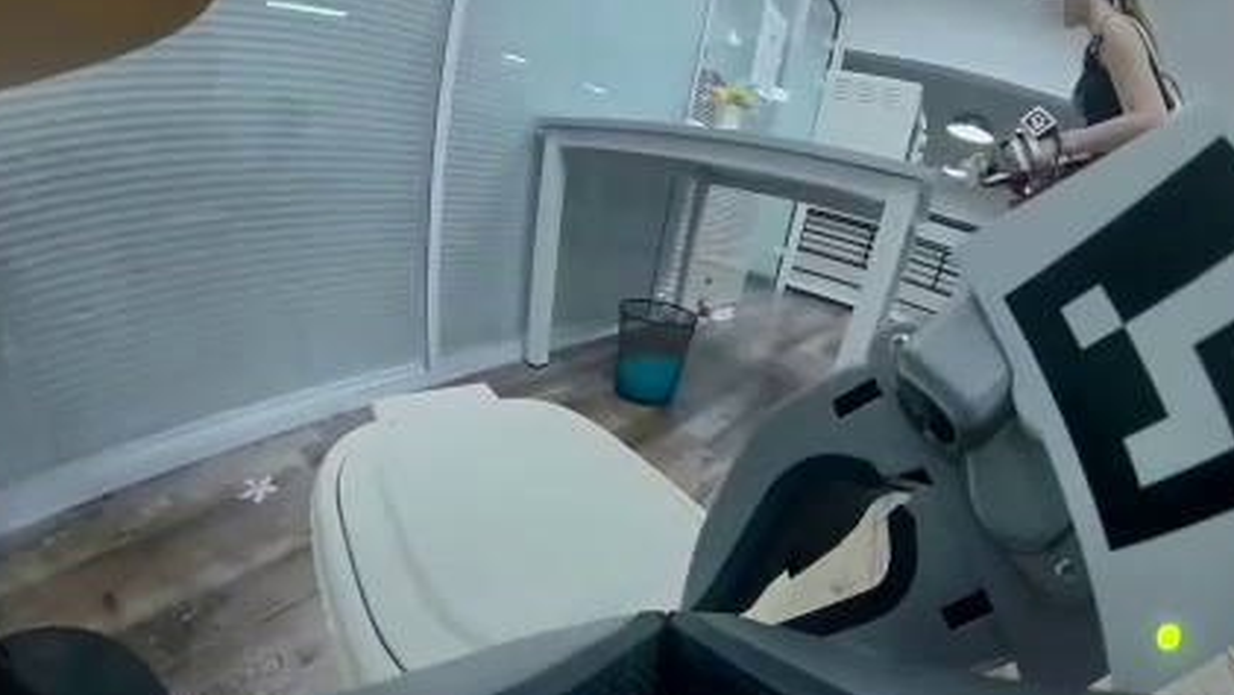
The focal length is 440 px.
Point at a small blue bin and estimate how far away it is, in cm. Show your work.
Location: (655, 350)
Endpoints: (616, 346), (685, 357)
Size in the image = √((685 - 616)² + (357 - 346)²) = 70 px
Actual size ≈ 21.1 cm
Distance from the camera = focal length × actual size / size in the image = 440 × 21.1 / 70 = 132.6 cm
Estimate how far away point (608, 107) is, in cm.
128.8
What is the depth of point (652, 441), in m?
1.15
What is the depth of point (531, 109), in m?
1.07
